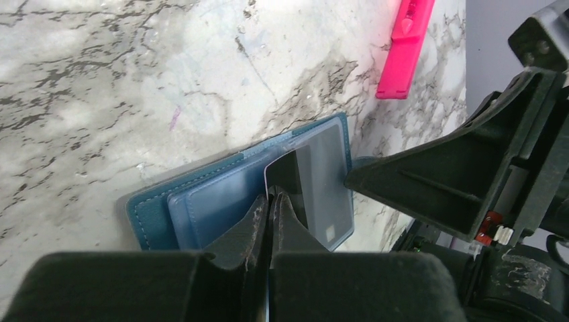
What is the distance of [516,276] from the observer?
25.9cm

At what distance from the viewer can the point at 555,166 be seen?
0.477ft

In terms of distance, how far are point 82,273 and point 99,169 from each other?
0.09 meters

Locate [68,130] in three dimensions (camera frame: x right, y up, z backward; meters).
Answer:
(-0.075, 0.012, -0.099)

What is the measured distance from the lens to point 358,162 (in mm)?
234

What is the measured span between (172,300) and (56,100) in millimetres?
98

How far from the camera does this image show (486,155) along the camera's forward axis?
0.17 meters

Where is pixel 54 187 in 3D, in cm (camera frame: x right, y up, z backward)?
(-8.0, -0.8, -9.8)

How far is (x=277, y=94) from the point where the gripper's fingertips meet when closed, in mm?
61

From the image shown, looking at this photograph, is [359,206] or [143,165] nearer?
[143,165]

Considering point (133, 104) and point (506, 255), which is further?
point (506, 255)

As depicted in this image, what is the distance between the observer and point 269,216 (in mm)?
112

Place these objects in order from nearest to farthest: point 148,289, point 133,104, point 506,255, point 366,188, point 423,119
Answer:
point 148,289, point 133,104, point 366,188, point 506,255, point 423,119

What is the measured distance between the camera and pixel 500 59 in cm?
43.6

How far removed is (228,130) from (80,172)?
0.07m

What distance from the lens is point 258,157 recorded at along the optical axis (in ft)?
0.51

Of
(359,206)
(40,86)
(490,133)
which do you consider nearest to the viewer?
(40,86)

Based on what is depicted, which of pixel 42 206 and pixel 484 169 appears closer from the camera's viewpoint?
pixel 42 206

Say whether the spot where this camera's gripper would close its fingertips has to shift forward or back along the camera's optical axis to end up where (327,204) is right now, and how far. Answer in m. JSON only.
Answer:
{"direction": "forward", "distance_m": 0.052}

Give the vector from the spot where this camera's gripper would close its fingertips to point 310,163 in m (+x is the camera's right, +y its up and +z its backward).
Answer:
(0.022, 0.019, -0.035)

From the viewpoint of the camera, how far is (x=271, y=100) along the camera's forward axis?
16.4 cm

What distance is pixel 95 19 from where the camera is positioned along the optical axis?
0.329 ft

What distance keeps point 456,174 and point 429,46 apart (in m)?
0.21

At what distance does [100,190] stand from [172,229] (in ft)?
0.10

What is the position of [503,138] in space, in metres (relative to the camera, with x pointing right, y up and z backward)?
(0.122, 0.015, -0.162)

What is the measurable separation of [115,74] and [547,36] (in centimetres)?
24.0

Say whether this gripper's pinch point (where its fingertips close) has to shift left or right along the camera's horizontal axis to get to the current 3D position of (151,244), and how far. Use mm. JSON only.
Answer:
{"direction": "left", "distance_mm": 49}
